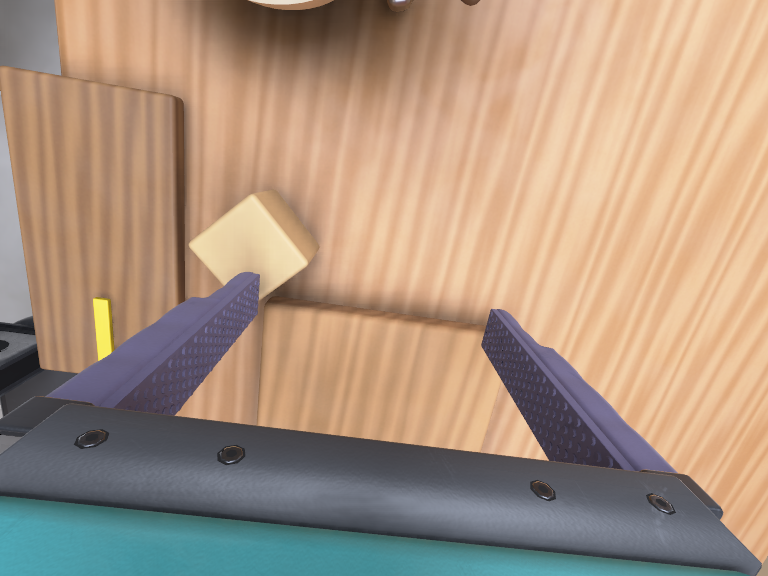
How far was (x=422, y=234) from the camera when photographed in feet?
0.85

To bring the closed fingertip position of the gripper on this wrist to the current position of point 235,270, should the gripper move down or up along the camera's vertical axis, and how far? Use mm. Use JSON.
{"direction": "up", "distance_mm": 23}

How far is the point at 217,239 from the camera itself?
0.21 m

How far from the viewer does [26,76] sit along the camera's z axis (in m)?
0.21

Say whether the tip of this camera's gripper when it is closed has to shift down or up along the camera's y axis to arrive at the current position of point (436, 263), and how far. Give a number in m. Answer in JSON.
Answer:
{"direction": "up", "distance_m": 0.031}

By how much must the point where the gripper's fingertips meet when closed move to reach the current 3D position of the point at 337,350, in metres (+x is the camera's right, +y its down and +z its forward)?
(-0.028, 0.032, 0.055)

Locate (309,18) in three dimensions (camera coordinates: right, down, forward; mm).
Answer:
(-44, -159, 217)

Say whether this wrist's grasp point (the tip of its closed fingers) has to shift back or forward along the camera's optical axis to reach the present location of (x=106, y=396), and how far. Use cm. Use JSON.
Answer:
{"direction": "back", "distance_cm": 11.8}

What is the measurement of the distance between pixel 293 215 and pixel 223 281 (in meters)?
0.06

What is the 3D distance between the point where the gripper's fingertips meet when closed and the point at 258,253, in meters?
0.07

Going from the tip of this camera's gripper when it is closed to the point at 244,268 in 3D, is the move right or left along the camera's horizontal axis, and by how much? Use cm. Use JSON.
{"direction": "left", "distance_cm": 7.5}

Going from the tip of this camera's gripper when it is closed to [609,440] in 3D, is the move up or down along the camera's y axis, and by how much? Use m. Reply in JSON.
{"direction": "down", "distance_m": 0.032}

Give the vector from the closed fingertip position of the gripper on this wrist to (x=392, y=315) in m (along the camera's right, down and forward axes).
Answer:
(0.011, 0.007, 0.058)

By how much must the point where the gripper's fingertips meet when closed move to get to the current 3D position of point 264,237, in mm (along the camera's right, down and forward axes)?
(-62, -41, -1)

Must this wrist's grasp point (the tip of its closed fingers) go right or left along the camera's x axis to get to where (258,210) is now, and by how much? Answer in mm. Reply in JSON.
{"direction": "left", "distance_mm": 64}

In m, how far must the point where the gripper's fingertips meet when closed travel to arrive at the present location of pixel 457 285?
0.09

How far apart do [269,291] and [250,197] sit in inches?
2.14

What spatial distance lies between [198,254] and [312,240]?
0.231 ft

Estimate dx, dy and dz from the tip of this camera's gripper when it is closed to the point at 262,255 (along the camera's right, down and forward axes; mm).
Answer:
(-64, -32, 2)

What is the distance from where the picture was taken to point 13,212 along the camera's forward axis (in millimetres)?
1022
